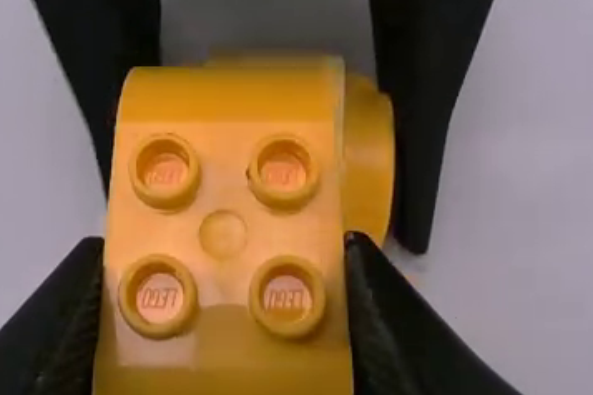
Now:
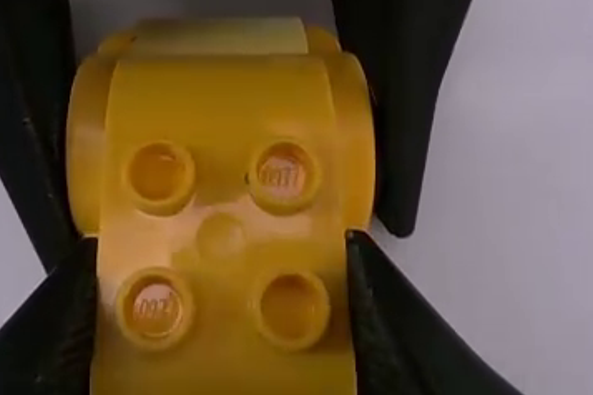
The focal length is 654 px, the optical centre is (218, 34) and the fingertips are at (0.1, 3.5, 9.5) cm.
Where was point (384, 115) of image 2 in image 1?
[404, 143]
